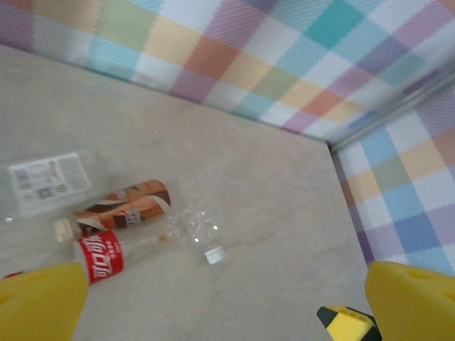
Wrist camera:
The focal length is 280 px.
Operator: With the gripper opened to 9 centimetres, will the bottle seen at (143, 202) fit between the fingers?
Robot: yes
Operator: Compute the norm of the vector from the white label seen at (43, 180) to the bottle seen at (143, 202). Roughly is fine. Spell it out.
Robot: thirteen centimetres
